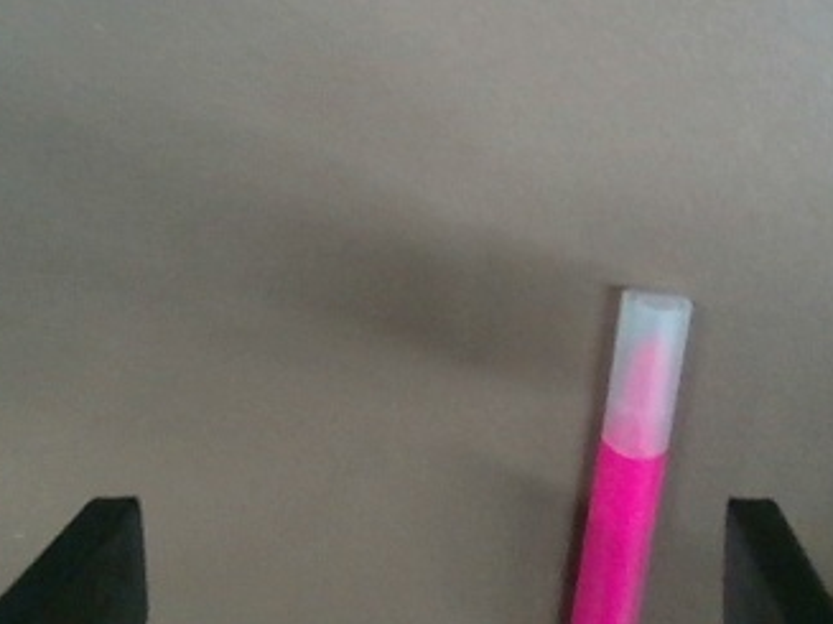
Q1. How much left-right adjustment before the fingers are lined up with the marker?
A: left by 3.8 cm B: right by 3.8 cm
A1. B: right by 3.8 cm

Q2. By how much should the gripper move forward to bring its tips level with the marker?
A: 3.0 cm B: 6.7 cm
A2. B: 6.7 cm

Q3. up or down, tool frame, gripper line to the marker, how far
A: down by 3.9 cm B: up by 3.9 cm
A3. A: down by 3.9 cm

